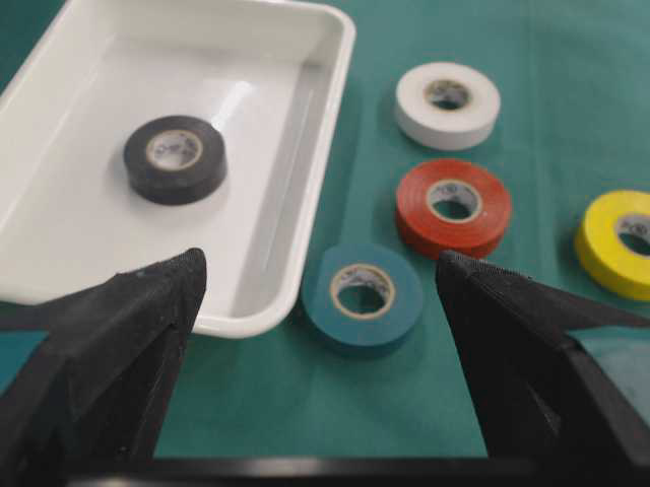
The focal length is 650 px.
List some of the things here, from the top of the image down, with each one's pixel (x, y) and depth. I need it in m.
- white plastic tray: [270, 75]; 0.507 m
- white tape roll: [440, 106]; 0.489 m
- black tape roll: [172, 159]; 0.446 m
- red tape roll: [420, 224]; 0.400 m
- yellow tape roll: [601, 251]; 0.393 m
- blue tape roll: [384, 330]; 0.354 m

